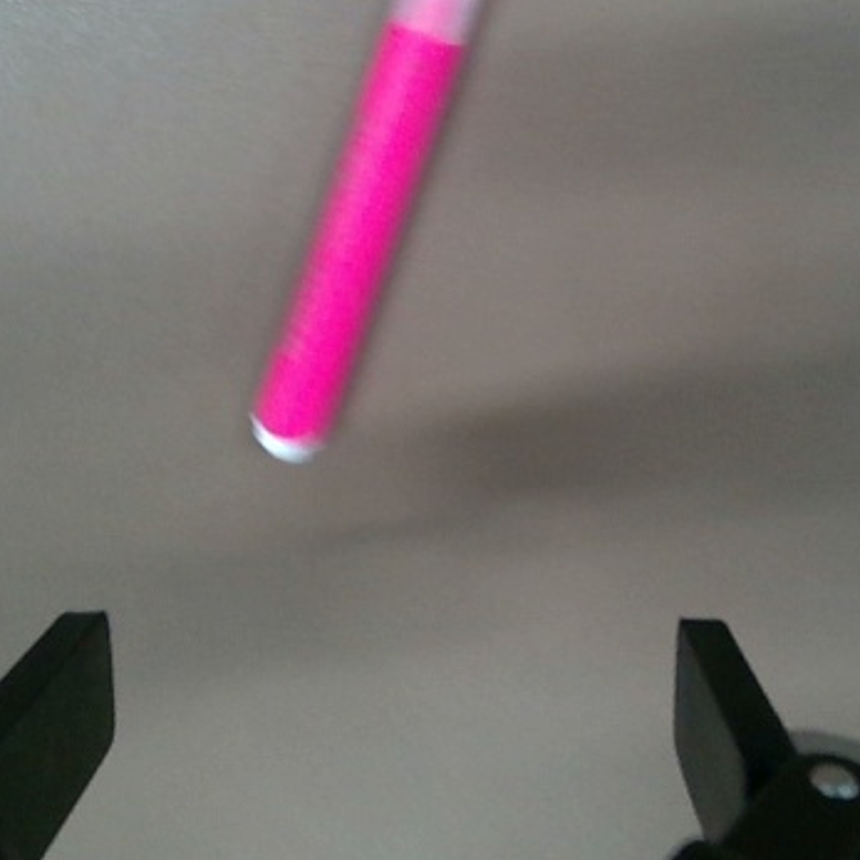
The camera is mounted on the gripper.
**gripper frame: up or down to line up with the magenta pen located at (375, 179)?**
up

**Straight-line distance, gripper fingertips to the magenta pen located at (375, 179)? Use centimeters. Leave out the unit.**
9.2

